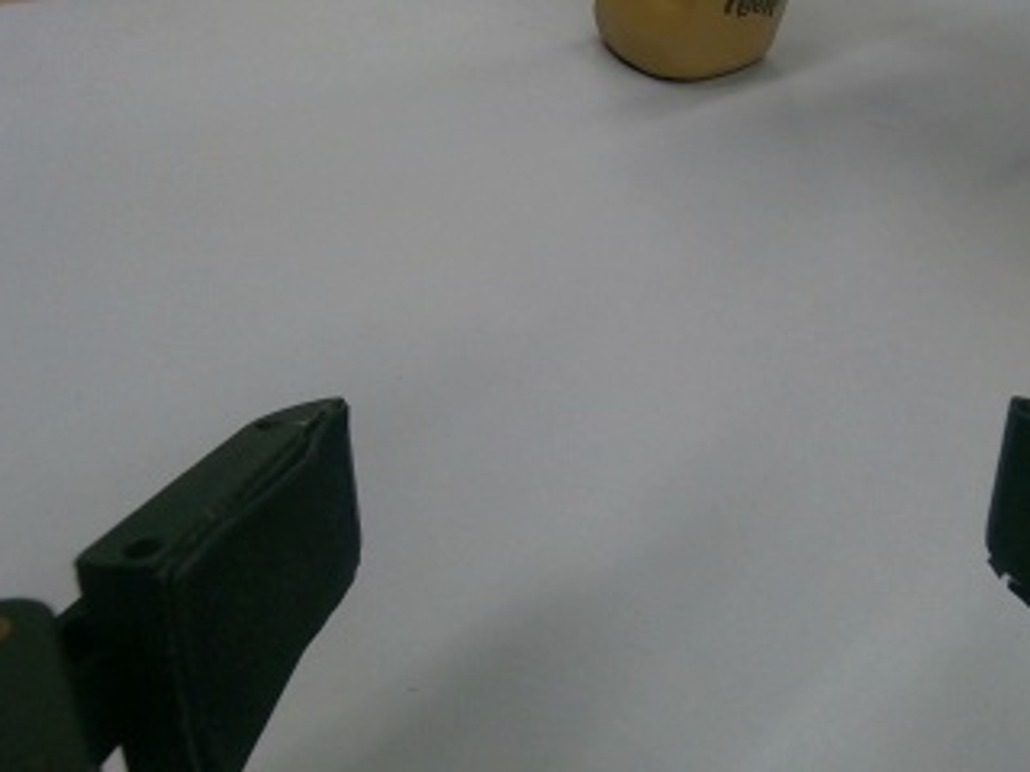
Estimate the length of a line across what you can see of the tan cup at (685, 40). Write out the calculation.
Actual size ≈ 7.2 cm
Opposite edges: (606, 40), (770, 40)
Size in pixels = 770 - 606 = 164 px
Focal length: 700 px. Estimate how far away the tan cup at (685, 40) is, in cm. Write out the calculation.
Distance from the camera = focal length * actual size / size in pixels = 700 * 7.2 / 164 = 30.7 cm
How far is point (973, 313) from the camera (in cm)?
21.8
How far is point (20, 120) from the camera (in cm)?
23.1
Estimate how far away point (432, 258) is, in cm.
20.8
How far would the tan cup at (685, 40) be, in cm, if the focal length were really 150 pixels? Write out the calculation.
Distance from the camera = focal length * actual size / size in pixels = 150 * 7.2 / 164 = 6.6 cm
